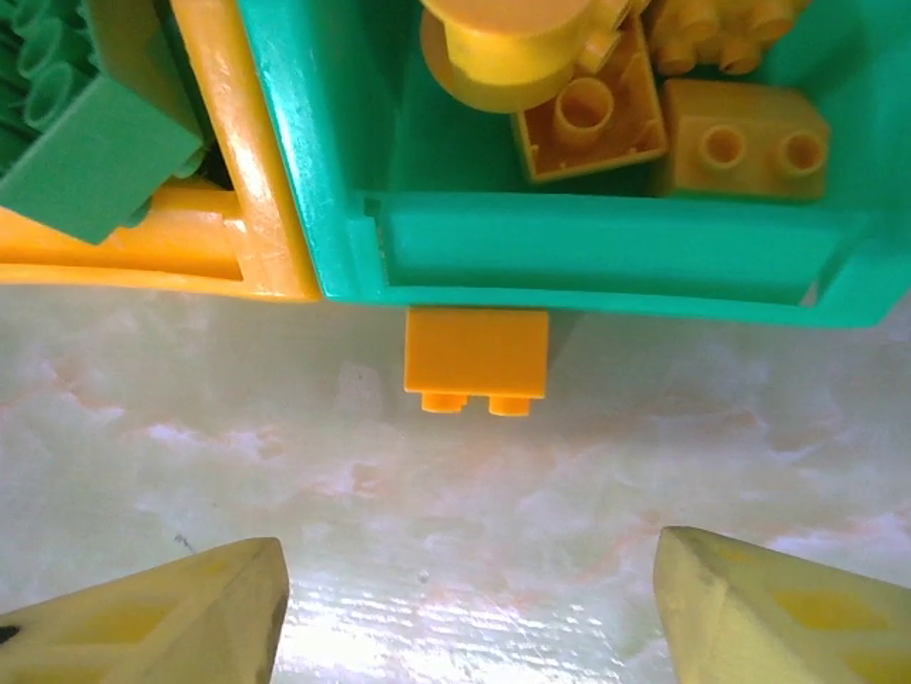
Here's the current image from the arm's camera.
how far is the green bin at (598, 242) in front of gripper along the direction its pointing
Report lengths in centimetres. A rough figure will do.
roughly 4 cm

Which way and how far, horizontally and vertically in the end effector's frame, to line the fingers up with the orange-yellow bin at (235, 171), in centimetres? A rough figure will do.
4 cm to the left, 6 cm up

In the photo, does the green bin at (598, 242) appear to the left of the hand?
no

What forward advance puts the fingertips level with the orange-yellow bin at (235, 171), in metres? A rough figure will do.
roughly 0.04 m

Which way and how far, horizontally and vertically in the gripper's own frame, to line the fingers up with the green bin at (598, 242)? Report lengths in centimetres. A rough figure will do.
3 cm to the right, 4 cm up

